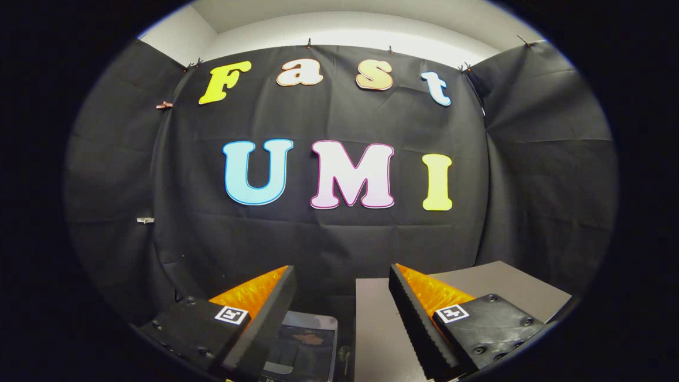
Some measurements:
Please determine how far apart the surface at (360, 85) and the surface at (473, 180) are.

77.4 cm.

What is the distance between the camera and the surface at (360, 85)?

81.0 cm.

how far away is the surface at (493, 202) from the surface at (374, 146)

71.1 cm.

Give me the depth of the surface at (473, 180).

79.2 cm.

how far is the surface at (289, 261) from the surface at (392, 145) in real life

69.5 cm.

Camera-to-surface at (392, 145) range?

78.9 cm.

